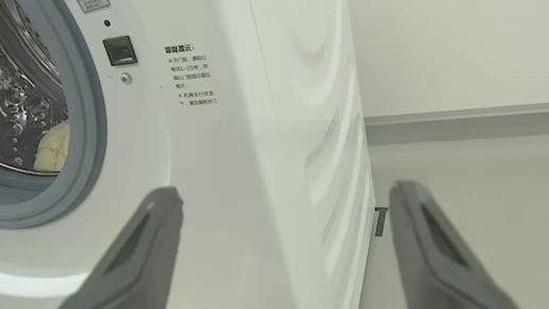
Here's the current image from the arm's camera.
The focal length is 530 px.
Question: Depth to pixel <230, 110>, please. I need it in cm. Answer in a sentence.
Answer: It's 37.1 cm away.

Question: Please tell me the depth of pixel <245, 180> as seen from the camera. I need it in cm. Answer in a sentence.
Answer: That's 40.2 cm.

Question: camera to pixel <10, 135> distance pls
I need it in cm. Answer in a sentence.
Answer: It's roughly 65.9 cm from the lens.

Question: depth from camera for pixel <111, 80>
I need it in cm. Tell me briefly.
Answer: Looks like 40.7 cm.

